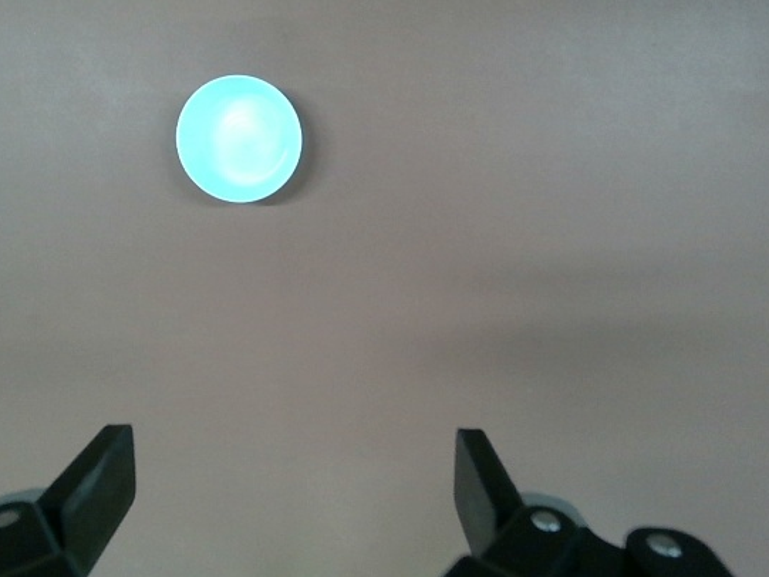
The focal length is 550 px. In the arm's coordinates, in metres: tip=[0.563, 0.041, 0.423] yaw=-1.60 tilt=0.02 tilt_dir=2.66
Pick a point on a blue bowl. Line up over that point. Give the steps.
Blue bowl: pixel (240, 139)
Going straight down, the gripper lands at: (325, 243)
Error right in the picture ≈ -0.083 m
Error up in the picture ≈ 0.109 m
Picture right, in the arm's axes = (cos(yaw), sin(yaw)) = (cos(-1.60), sin(-1.60)) = (-0.029, -1.000)
Picture up, in the arm's axes = (-sin(yaw), cos(yaw)) = (1.000, -0.029)
Move = error right × picture right + error up × picture up = -0.083 × (-0.029, -1.000) + 0.109 × (1.000, -0.029) = (0.111, 0.080) m
Goal = tip + move = (0.563, 0.041) + (0.111, 0.080) = (0.674, 0.121) m
Distance to move = √(0.111² + 0.080²) = 0.137 m
Already lined up (within 0.02 m)? 0.137 ≥ 0.02, so no
